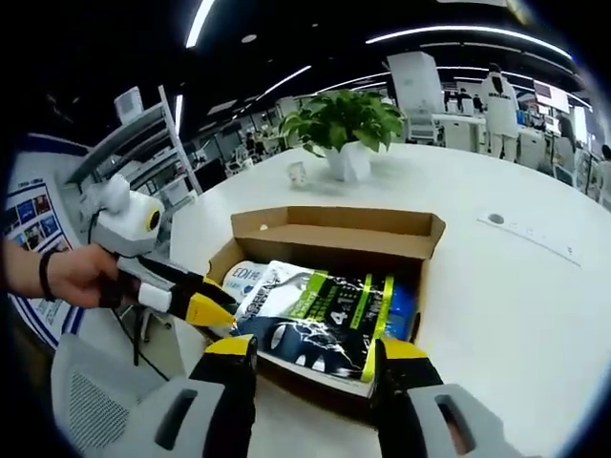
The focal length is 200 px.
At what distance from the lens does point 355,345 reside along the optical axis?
0.15 meters

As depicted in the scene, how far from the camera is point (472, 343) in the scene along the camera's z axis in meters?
0.16

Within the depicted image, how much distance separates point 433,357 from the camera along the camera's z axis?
0.17 metres

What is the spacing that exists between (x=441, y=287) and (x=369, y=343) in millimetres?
155

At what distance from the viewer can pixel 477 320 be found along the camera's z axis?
0.577 feet

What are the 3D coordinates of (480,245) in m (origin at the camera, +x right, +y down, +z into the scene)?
(0.283, -0.001, 0.262)

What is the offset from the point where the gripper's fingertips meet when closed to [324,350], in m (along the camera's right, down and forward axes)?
(-0.004, 0.032, 0.025)

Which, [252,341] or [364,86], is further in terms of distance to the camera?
[364,86]

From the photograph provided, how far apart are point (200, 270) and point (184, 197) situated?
1.81 meters

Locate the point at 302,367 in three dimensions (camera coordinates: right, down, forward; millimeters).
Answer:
(-11, 101, 146)

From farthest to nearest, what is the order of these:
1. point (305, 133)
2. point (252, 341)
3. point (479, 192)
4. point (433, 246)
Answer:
point (305, 133), point (479, 192), point (433, 246), point (252, 341)

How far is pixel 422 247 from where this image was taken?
215mm

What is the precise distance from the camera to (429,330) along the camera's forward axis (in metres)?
0.20

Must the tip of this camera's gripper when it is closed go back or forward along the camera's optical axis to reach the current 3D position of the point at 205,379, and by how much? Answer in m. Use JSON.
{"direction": "back", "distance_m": 0.068}

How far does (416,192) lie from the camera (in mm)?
459

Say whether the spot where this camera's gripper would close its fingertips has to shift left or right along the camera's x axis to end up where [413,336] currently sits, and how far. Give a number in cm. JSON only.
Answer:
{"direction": "right", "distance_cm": 6.5}

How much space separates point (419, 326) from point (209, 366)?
5.64 inches

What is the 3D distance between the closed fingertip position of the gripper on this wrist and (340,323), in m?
0.05

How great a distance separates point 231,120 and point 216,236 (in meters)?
5.94

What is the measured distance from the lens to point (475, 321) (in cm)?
17.6

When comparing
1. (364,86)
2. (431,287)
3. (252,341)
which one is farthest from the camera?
(364,86)

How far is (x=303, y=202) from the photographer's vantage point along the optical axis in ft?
1.89

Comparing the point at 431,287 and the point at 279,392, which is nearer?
the point at 279,392

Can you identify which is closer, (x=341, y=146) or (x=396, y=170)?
(x=341, y=146)

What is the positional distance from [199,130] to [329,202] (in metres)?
6.06

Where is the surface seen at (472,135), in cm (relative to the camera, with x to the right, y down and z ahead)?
(222.0, -156.8, 190.1)

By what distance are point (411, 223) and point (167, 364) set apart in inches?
70.42
